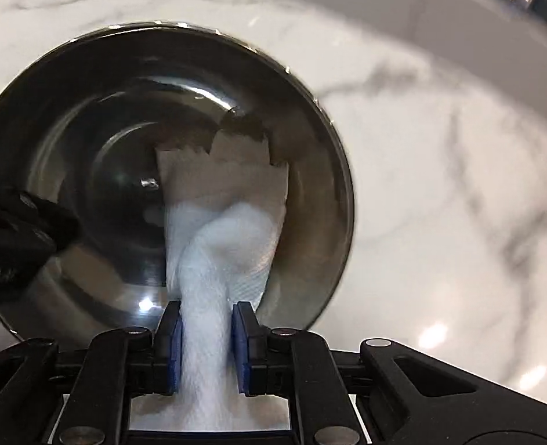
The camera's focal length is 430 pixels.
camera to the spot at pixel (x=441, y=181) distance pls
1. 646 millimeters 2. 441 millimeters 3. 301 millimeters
3. 301 millimeters

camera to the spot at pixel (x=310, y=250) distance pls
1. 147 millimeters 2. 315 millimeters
1. 147 millimeters

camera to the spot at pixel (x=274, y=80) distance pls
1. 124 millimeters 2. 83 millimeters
1. 124 millimeters

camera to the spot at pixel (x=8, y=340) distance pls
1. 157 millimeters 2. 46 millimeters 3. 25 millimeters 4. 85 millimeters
1. 157 millimeters

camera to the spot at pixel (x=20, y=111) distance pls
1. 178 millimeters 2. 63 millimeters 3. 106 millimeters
3. 106 millimeters

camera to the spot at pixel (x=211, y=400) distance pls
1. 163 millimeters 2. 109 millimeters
2. 109 millimeters

